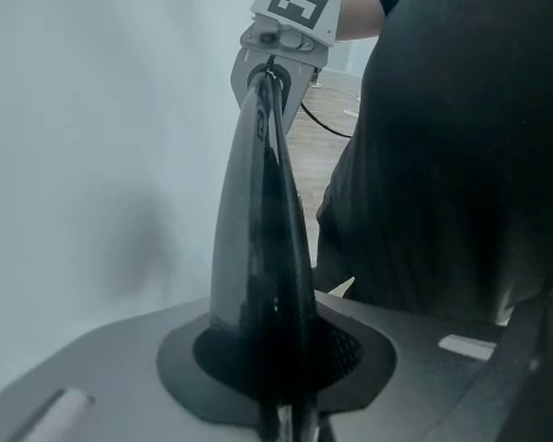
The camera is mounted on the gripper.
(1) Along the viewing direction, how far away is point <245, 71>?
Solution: Around 18.0 centimeters.
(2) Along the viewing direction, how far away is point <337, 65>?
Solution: Around 352.1 centimeters.
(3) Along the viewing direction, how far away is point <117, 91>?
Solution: Around 19.2 centimeters.
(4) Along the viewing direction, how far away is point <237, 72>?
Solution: Around 18.1 centimeters.
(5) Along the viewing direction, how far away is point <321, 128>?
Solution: Around 184.1 centimeters.
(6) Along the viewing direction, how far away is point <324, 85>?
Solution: Around 285.3 centimeters.
